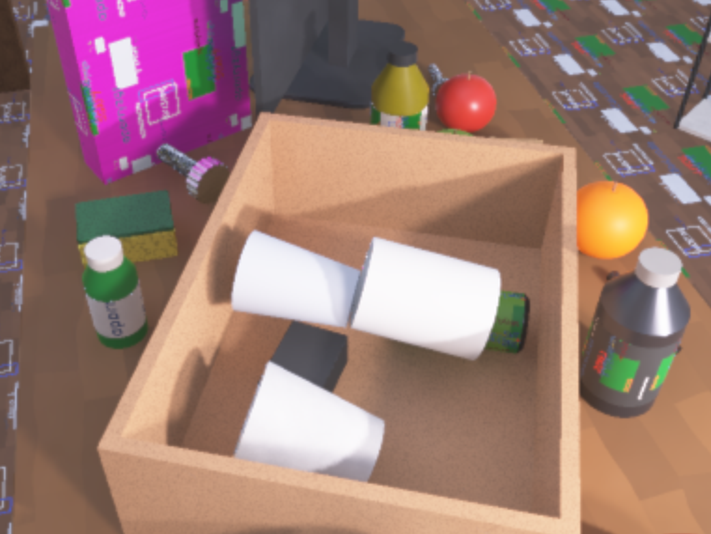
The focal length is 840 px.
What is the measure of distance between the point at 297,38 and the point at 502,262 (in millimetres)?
345

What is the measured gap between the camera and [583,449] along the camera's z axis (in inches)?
27.02

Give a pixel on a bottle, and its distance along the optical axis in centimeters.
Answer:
(633,337), 64.7 centimeters

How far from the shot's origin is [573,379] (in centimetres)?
58.3

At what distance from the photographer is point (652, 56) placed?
8.469 feet

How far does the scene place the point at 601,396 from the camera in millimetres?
702

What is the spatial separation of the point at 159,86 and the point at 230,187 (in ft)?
0.760

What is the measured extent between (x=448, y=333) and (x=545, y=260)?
18.9 centimetres

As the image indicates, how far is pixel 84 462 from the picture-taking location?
66.2 cm

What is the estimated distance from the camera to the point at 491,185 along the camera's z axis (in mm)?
816

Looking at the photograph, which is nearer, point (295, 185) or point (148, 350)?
point (148, 350)

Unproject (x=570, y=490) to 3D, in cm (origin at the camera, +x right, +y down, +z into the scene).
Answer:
(13.0, 13.5, 52.0)

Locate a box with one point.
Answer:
(148,23)

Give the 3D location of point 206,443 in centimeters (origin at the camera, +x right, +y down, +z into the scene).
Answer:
(-12.1, 14.2, 67.5)

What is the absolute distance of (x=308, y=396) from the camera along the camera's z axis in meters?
0.613

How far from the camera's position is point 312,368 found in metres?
0.690

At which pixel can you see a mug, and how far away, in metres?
(426, 299), 0.643 metres

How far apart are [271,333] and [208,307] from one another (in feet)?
0.292
